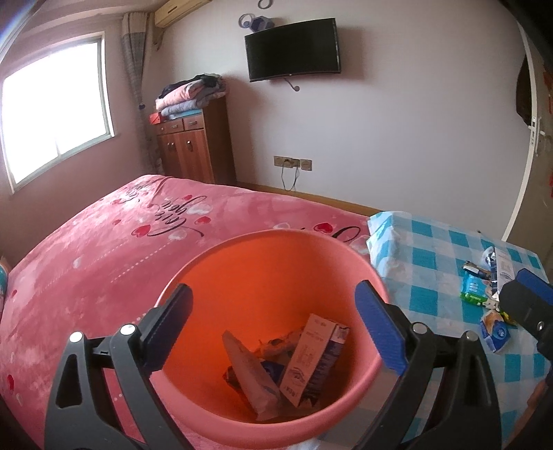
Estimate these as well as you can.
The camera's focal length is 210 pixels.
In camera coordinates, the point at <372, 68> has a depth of 98.2 centimeters.
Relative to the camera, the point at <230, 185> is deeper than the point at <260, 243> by 184.1 centimeters.
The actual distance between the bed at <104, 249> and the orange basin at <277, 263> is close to 75.7 centimeters.
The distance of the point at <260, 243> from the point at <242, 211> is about 50.8 centimeters.
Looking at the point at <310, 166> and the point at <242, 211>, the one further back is the point at <310, 166>.
